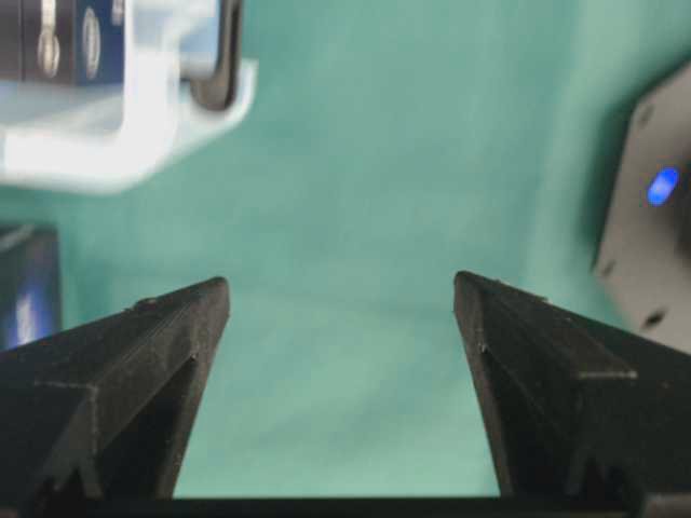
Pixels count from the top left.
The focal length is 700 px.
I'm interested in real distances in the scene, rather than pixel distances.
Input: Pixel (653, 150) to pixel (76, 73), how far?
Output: Around 27.6 cm, point to point.
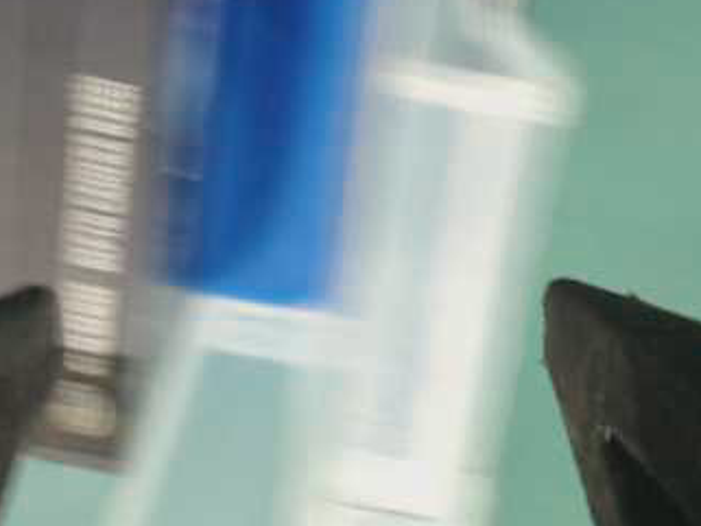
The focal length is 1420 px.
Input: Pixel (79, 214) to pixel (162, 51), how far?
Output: Around 3.6 cm, point to point.
